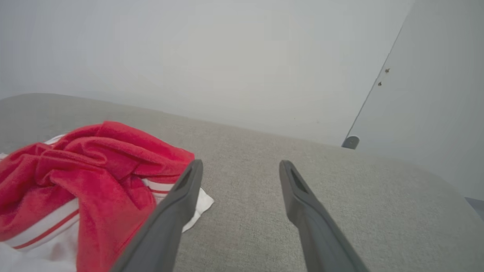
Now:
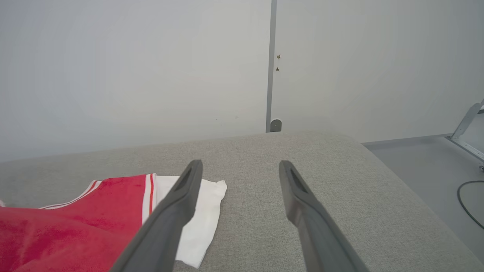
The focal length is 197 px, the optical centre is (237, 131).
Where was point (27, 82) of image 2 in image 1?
[137, 35]
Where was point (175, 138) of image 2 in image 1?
[247, 124]
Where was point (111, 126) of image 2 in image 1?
[194, 95]
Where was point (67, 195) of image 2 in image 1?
hidden
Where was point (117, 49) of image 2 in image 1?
[227, 23]
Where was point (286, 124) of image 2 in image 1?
[363, 145]
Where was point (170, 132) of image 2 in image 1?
[245, 116]
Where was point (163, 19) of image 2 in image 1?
[283, 2]
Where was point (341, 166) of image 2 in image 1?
[449, 218]
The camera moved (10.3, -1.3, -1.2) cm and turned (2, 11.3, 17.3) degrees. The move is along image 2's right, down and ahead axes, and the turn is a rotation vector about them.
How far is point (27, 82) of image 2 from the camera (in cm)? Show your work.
Match in image 1: (137, 35)
Lens distortion: too large to triangulate
Estimated depth ~ 48.1 cm
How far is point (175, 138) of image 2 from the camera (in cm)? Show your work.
Match in image 1: (247, 124)
Lens distortion: small
Corrected for the turn = (247, 124) rotated by (-2, -11.3, -17.3) degrees = (207, 134)
Disparity in x = 207 - 175 = 32 px
Pixels from centre = 207 - 237 = -30 px
Depth = (focal length * move right - pixels from centre * move ahead) / disparity = (197 * 10.3 - (-30) * (-1.2)) / 32 = (2029.1 - 36) / 32 = 1993.1 / 32 = 62.3 cm
